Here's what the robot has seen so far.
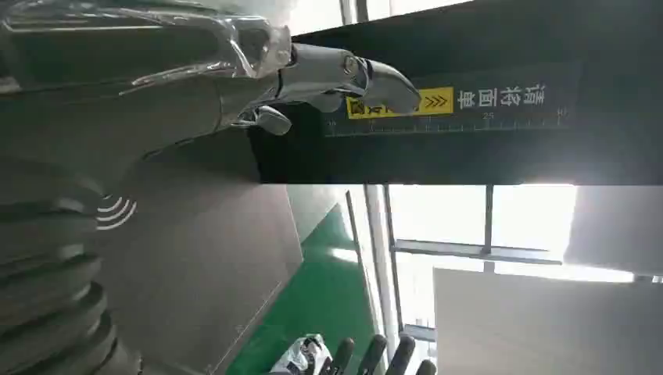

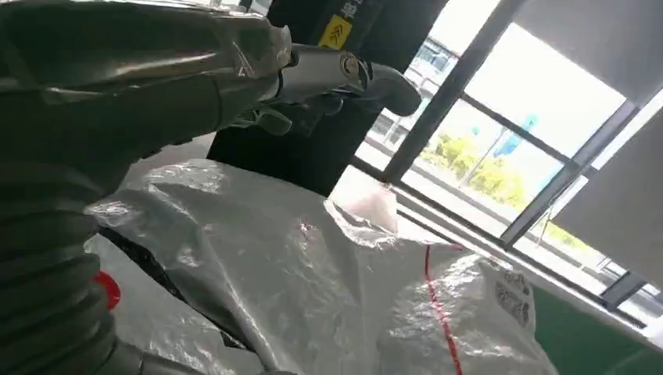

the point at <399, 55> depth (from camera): 33.7 cm.
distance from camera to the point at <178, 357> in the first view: 27.8 cm.
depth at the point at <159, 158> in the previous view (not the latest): 27.2 cm.
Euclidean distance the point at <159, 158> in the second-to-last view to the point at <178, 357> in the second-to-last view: 16.7 cm.
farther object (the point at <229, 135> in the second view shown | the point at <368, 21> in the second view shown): The point at <229, 135> in the second view shown.
